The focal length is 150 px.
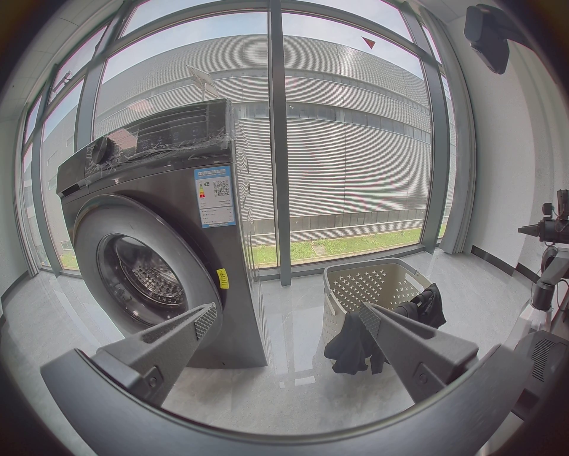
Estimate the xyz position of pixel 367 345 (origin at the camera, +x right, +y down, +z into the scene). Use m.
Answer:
(0.218, 0.310, 0.313)

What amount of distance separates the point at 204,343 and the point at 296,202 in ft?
2.745

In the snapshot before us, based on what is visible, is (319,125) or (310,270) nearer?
(319,125)

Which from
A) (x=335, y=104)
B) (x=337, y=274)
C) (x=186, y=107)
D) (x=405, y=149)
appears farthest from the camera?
(x=405, y=149)

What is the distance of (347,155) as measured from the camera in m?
0.898

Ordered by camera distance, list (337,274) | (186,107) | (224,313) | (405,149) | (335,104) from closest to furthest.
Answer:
(186,107) < (224,313) < (337,274) < (335,104) < (405,149)

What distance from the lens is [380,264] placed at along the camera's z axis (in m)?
0.576

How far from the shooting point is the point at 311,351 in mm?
533

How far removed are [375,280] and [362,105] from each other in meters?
1.074

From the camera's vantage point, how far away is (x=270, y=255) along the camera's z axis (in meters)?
1.028

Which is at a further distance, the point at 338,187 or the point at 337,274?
the point at 338,187

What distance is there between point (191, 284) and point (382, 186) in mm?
1254

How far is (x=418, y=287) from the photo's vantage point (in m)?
0.443

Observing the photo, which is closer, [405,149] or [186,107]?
[186,107]

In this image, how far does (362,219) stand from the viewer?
1.073m

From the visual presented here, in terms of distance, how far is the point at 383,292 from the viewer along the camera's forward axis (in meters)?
0.612

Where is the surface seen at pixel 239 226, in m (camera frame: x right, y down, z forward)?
(-0.085, -0.003, 0.283)

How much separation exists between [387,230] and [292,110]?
115.3 cm

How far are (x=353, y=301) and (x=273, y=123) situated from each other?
92.3 cm

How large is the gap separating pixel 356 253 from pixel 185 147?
125.7cm

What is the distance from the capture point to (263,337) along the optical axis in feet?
1.455

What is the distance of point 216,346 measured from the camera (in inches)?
15.15

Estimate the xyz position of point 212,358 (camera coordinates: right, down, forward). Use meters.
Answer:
(-0.252, 0.459, 0.407)
